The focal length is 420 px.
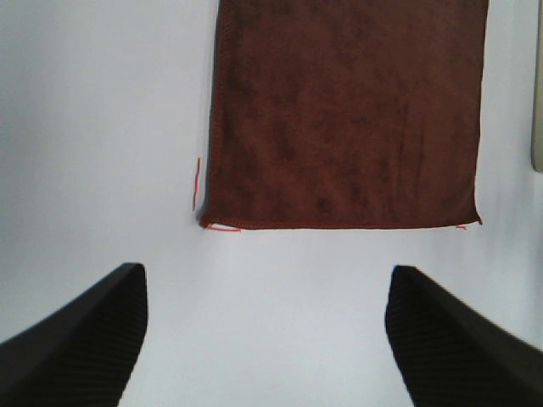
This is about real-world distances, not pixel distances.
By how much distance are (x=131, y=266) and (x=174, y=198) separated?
10.7cm

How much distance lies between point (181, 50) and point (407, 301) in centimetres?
16.9

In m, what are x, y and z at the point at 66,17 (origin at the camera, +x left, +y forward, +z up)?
(0.087, 0.181, 0.072)

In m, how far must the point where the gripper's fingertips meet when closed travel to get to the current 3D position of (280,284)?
0.149

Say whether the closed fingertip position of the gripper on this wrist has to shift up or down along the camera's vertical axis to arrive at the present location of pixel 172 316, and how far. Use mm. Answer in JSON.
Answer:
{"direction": "down", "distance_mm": 36}

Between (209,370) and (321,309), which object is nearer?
(209,370)

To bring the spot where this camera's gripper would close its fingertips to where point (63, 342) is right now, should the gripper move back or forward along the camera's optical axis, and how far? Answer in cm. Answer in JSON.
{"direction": "back", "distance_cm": 4.4}

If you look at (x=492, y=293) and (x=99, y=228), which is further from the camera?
(x=492, y=293)

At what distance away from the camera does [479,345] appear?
3.11 inches

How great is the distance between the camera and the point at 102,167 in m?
0.192

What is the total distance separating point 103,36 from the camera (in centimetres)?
19.2

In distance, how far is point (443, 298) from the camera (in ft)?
0.320

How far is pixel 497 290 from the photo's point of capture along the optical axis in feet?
1.635

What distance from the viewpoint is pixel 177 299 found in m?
0.219

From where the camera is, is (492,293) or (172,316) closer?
(172,316)

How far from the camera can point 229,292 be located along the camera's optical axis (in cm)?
24.1

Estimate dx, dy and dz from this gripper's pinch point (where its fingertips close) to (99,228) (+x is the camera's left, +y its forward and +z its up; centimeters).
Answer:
(7.8, 7.1, 1.2)

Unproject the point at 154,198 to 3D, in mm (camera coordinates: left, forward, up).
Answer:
(57, 209, -7)

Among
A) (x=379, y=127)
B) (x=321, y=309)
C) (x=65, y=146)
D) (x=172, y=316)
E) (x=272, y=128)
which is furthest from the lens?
(x=379, y=127)

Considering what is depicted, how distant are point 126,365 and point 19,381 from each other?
0.044m

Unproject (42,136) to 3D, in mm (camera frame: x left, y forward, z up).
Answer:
(95, 176, 20)

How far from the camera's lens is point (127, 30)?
199 mm

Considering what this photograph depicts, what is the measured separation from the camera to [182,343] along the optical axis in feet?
0.727

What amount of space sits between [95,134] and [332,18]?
181mm

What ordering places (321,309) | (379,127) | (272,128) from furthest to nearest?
(379,127)
(321,309)
(272,128)

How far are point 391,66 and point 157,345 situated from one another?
0.264 meters

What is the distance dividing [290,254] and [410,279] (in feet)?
0.548
